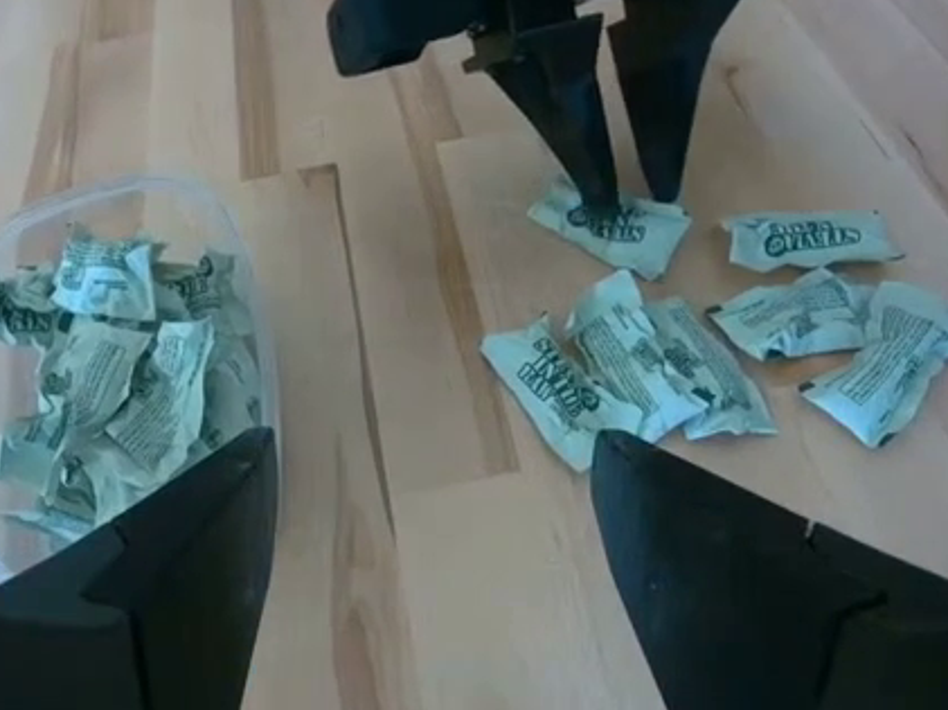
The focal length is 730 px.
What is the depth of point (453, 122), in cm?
32.1
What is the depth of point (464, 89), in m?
0.332
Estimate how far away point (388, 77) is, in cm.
34.2
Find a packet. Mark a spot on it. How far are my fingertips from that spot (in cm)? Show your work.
Where the fingertips would meet: pixel (439, 464), depth ≈ 11.0 cm
Packet: pixel (777, 237), depth ≈ 26.1 cm
Forward = object depth − fingertip depth = 26.1 − 11.0 = 15.1 cm
Right of the fingertips ≈ 13.6 cm
Down from the fingertips ≈ -5.5 cm
Distance = √(forward² + right² + down²) = √(15.1² + 13.6² + (-5.5)²) = 21.1 cm
